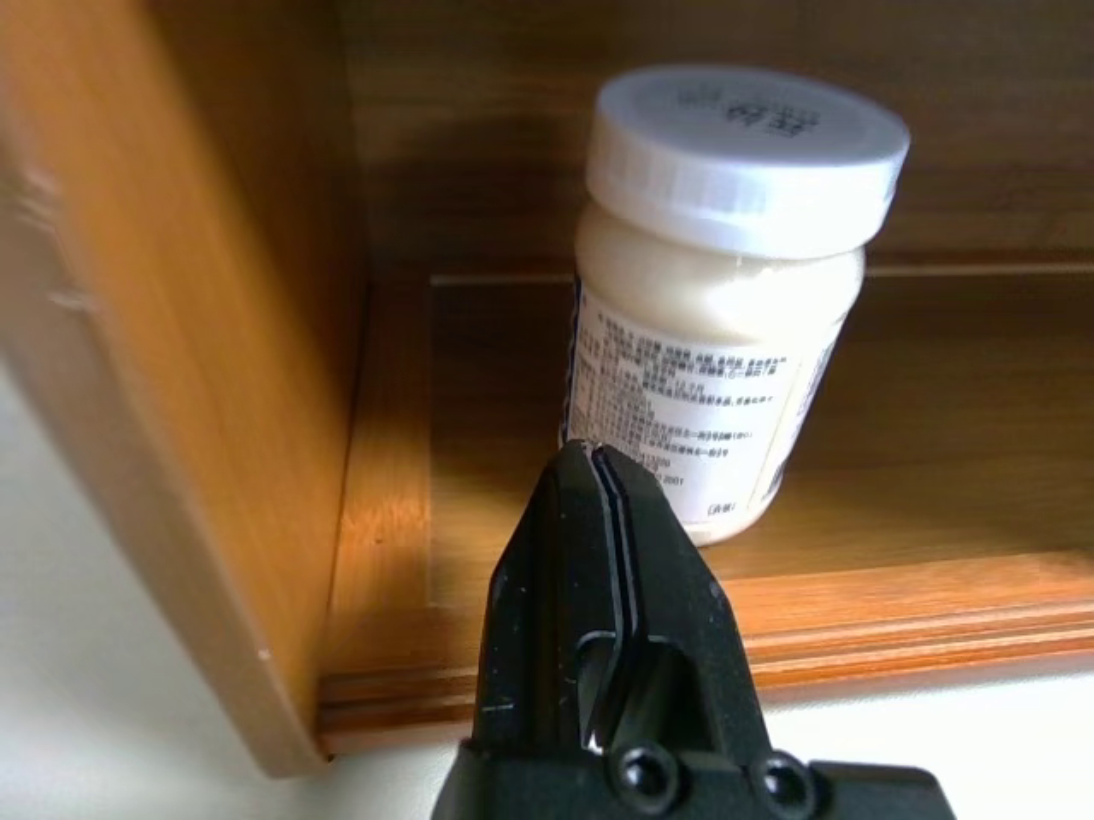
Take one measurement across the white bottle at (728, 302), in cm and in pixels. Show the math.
Physical span ≈ 5.1 cm
Edges: (576, 251), (835, 338)
Span in pixels = sqrt((835 - 576)^2 + (338 - 251)^2) = 273 px
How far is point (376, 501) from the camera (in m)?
0.169
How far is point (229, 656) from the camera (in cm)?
8.9
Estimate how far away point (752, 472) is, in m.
0.143
